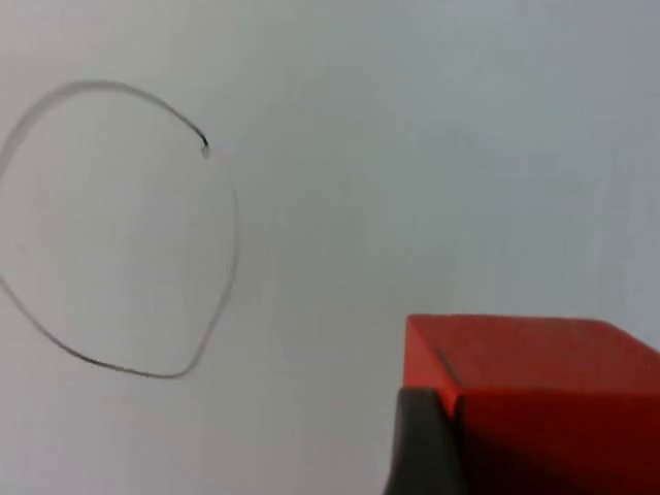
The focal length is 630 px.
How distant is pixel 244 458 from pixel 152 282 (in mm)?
83

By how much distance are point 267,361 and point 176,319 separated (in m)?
0.042

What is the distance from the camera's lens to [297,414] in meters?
0.263

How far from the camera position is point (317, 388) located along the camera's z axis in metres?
0.263

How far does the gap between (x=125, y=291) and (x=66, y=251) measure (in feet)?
0.096

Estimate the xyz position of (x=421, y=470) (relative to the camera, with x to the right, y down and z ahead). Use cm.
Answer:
(1.3, 2.8, 8.7)

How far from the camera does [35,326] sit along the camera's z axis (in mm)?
263

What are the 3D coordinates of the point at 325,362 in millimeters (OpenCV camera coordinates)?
(-1, 41, 263)

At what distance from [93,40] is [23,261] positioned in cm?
9.5

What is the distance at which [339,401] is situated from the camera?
0.862 ft

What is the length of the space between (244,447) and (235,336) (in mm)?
46

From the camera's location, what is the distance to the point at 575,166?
0.262 m

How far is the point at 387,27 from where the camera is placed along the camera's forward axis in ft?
0.852

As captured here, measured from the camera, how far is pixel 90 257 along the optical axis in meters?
0.262

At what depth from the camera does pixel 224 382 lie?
26.3cm

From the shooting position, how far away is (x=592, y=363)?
132mm

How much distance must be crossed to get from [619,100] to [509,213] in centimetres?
6.4

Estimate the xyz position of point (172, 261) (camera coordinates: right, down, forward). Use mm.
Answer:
(-65, -2, 262)
